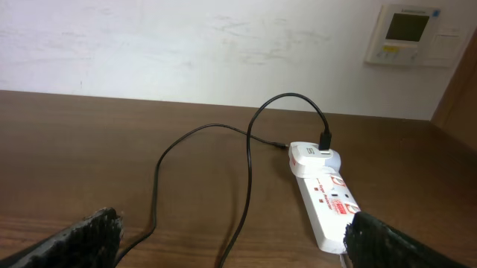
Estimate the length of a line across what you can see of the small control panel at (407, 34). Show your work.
Physical span ≈ 13.9 cm
Edge pixels: (373, 32), (432, 37)
Span in the image = √((432 − 373)² + (37 − 32)²) = 59 px
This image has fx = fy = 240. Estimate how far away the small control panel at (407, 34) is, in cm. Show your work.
Depth = focal length × physical span / span in the image = 240 × 13.9 / 59 = 56.5 cm
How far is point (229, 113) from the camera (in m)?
0.588
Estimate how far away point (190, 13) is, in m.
0.520
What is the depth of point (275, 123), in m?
0.560
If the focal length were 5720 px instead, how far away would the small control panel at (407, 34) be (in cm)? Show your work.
Depth = focal length × physical span / span in the image = 5720 × 13.9 / 59 = 1347.6 cm
